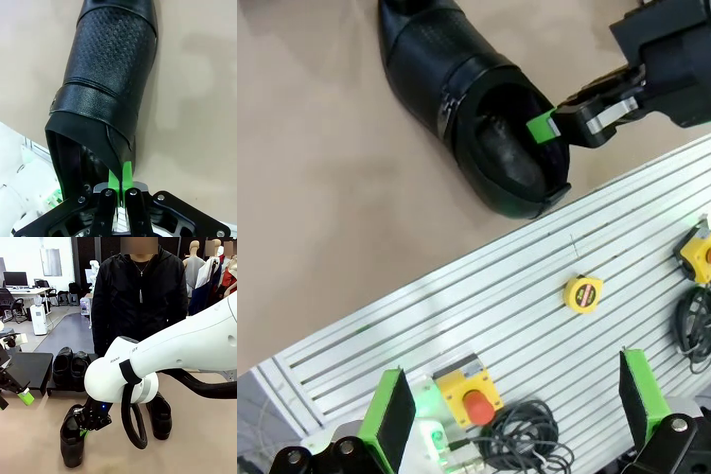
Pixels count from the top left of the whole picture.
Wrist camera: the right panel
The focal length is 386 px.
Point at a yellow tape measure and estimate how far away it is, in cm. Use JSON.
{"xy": [583, 294], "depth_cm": 60.6}
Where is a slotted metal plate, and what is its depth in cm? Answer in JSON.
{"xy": [593, 266], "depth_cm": 63.0}
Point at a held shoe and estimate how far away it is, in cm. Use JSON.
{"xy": [475, 116], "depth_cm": 28.9}
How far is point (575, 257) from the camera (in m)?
0.614
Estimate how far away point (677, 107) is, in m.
0.224
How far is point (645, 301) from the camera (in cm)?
69.2
